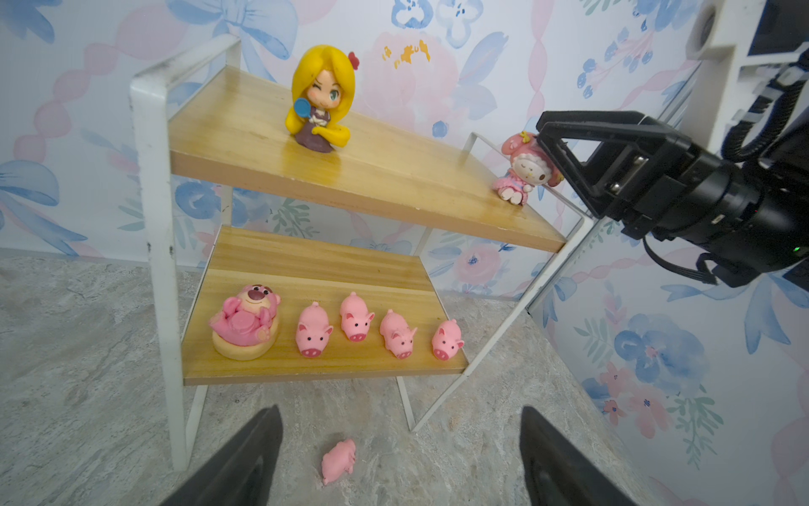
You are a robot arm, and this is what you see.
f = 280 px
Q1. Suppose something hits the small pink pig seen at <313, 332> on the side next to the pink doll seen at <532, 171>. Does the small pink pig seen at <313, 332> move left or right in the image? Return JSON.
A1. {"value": "left"}

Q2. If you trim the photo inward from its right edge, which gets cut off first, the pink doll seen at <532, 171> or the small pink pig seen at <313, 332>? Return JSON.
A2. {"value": "the pink doll"}

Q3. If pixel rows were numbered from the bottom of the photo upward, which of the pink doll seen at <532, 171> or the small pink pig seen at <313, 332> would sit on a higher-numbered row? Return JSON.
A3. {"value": "the pink doll"}

